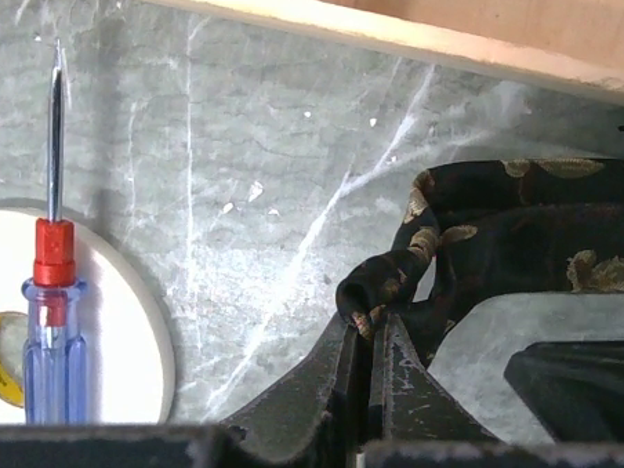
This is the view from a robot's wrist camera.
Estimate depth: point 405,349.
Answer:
Roughly 4.3 inches from the viewpoint.
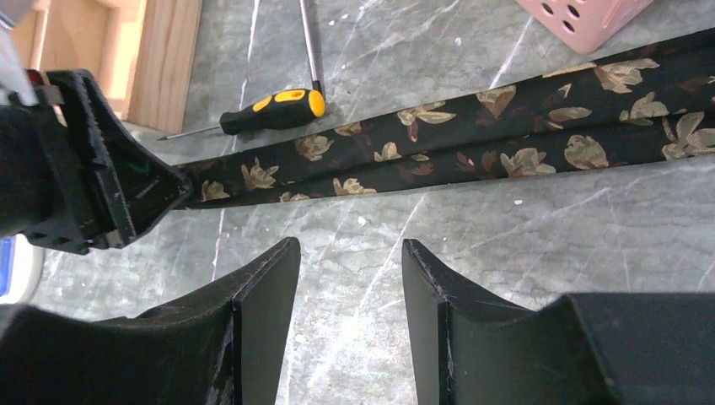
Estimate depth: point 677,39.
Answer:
Roughly 7.4 inches from the viewpoint.
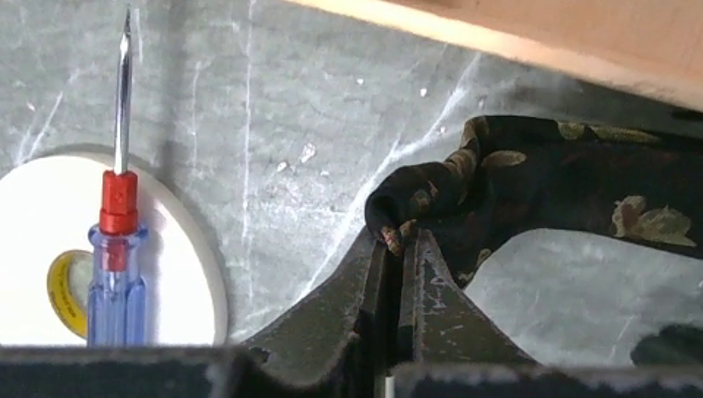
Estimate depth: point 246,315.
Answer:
Roughly 10.5 inches from the viewpoint.
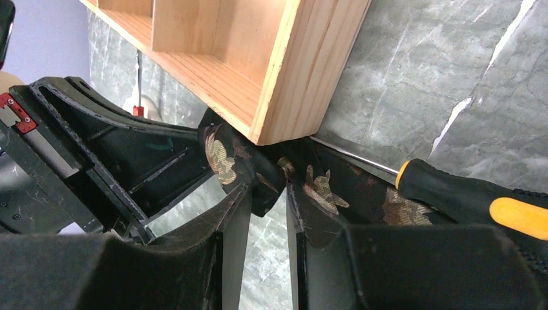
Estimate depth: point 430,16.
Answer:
Roughly 4.5 inches from the viewpoint.
